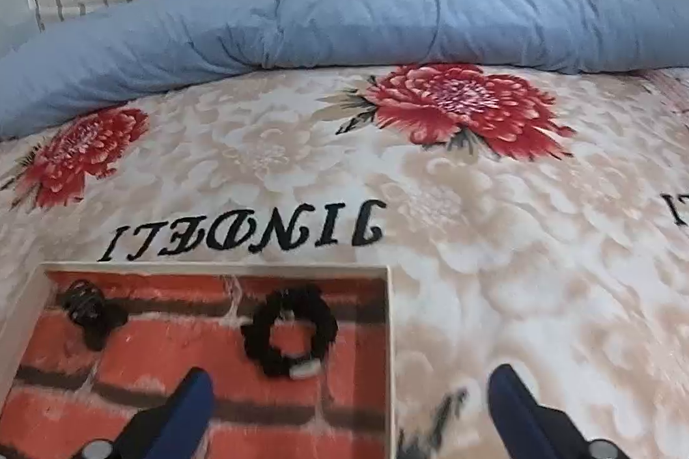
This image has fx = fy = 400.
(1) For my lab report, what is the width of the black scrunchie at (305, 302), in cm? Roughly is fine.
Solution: 6 cm.
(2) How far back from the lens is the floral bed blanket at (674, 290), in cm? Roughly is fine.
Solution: 26 cm.
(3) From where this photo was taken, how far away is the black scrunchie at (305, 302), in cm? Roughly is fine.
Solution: 28 cm.
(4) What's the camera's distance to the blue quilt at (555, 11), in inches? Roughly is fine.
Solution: 19 in.
